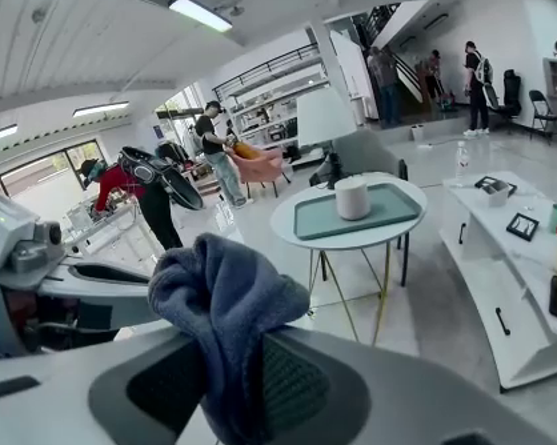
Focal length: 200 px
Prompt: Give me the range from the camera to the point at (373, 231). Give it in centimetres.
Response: 48.1

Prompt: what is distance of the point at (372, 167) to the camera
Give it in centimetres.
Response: 118.1

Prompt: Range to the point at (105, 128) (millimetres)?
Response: 3474

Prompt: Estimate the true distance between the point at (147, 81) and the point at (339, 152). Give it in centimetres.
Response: 414.9

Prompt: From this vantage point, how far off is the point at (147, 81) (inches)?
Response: 116.7

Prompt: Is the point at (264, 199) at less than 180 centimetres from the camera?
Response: no

